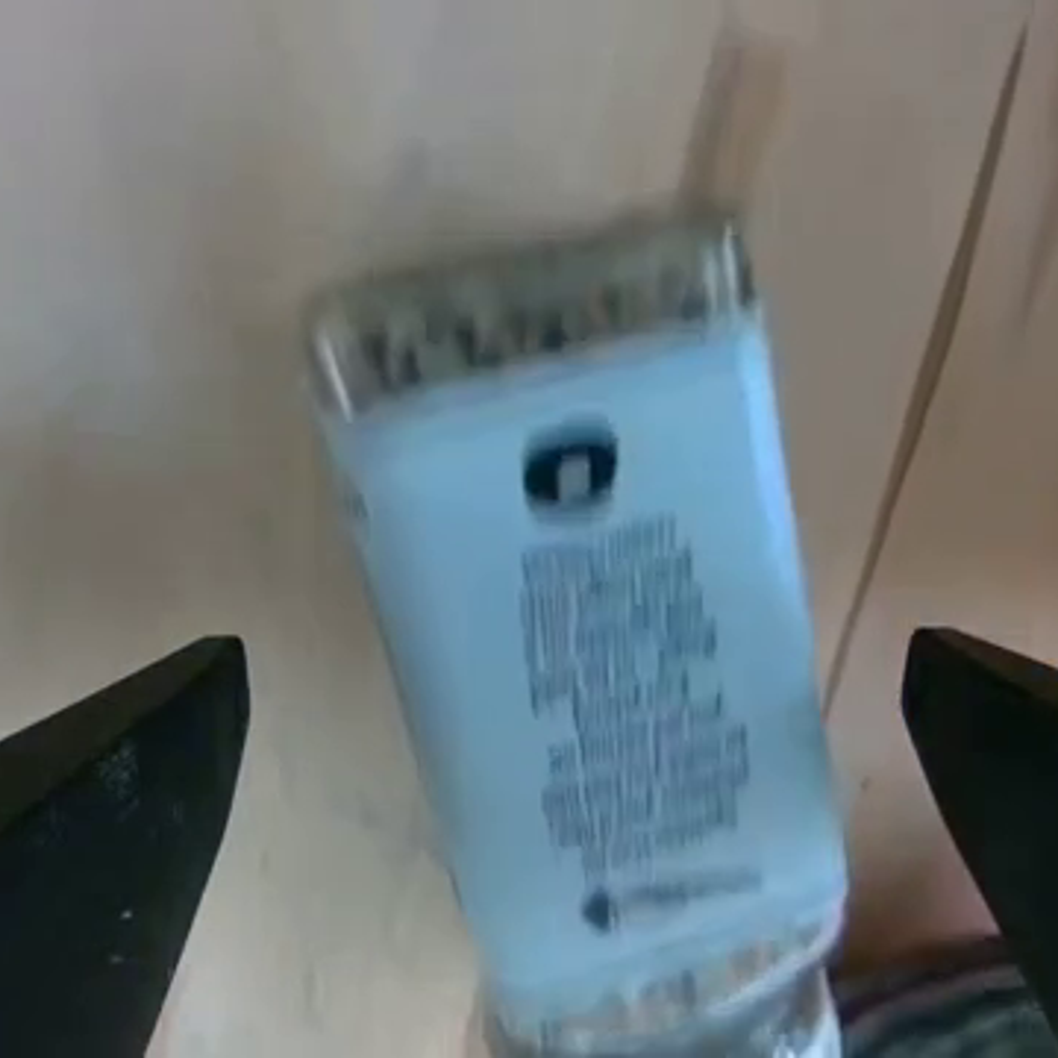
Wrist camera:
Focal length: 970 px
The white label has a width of 4 centimeters.
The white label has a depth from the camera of 9 centimeters.
